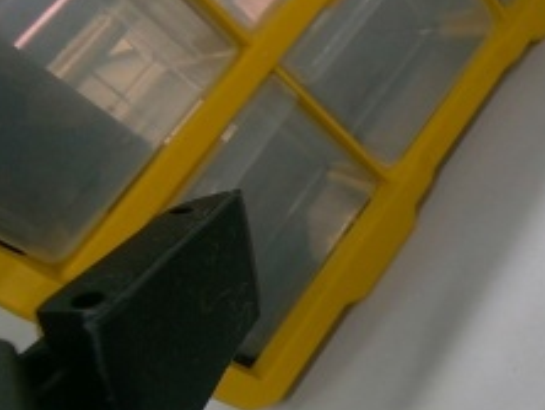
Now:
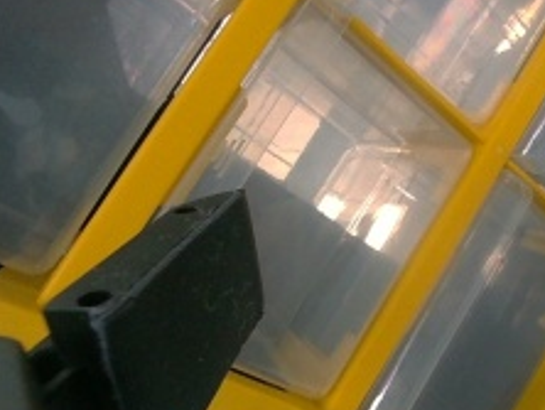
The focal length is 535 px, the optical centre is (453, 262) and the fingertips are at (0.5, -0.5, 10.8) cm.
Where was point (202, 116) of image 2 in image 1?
out of view
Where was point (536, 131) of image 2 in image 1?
[307, 43]
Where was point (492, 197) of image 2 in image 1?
[256, 98]
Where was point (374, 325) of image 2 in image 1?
[122, 199]
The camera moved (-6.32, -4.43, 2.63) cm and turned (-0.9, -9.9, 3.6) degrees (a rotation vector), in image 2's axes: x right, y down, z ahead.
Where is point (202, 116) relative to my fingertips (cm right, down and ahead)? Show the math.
Same point in image 1: out of view, so can't triangulate
Depth by eye ~ 15.2 cm
Right of the camera = (x - centre x) * depth / focal length = (202 - 453) * 15.2 / 535 = -7.1 cm
Down from the camera = (y - centre y) * depth / focal length = (116 - 262) * 15.2 / 535 = -4.1 cm
From the fingertips = (right, down, depth) - fingertips = (-7.1, -4.1, 15.2) - (0.5, -0.5, 10.8) = (-7.6, -3.6, 4.4) cm
Between the fingers? no
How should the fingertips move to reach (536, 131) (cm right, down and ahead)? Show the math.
Same point in image 1: (307, 43)
Lens distortion: small
Corrected for the turn = (307, 43) rotated by (0.9, 9.9, -3.6) degrees = (389, 47)
Disparity in x = 389 - 536 = -147 px
Pixels from centre = 389 - 453 = -64 px
Depth = (focal length * move right - pixels from centre * move ahead) / disparity = (535 * (-6.32) - (-64) * 2.63) / (-147) = (-3381.2 - (-168.32)) / (-147) = -3212.88 / (-147) = 21.9 cm
Right of the camera = (x - centre x) * depth / focal length = (536 - 453) * 21.9 / 535 = 3.4 cm
Down from the camera = (y - centre y) * depth / focal length = (131 - 262) * 21.9 / 535 = -5.4 cm
From the fingertips = (right, down, depth) - fingertips = (3.4, -5.4, 21.9) - (0.5, -0.5, 10.8) = (2.9, -4.9, 11.1) cm
Between the fingers? no
